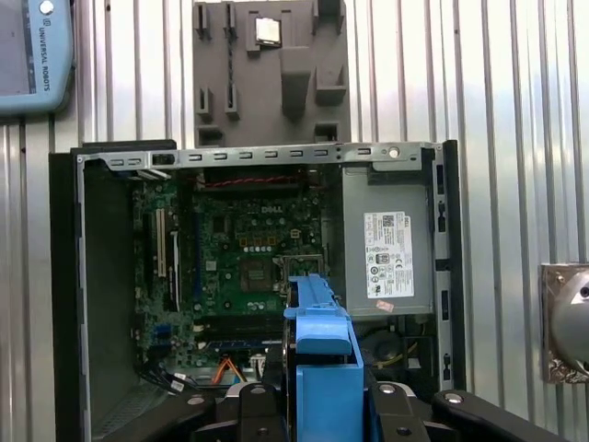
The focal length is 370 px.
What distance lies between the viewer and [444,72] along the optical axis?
0.500m

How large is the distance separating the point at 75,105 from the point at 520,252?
641mm

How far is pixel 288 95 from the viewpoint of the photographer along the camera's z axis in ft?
1.369

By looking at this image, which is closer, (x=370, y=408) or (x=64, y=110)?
(x=370, y=408)

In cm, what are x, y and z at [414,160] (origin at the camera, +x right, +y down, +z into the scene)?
(10.8, -5.7, 32.2)

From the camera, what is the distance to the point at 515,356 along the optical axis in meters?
0.492

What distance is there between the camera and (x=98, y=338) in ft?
1.132

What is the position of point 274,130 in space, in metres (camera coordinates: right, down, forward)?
(-0.023, -0.126, 0.487)

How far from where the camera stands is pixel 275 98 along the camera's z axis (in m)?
0.488

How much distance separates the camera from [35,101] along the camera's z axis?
0.458m

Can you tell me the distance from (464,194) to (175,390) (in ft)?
1.440

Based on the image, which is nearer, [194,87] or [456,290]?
[456,290]

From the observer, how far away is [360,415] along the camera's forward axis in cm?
11.7

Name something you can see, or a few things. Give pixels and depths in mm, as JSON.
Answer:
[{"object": "motherboard", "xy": [243, 257], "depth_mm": 471}]

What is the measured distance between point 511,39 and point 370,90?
0.210 m

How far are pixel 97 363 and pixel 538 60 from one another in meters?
0.656

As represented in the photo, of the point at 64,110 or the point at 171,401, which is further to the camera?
the point at 64,110

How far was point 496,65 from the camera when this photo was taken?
0.500 meters
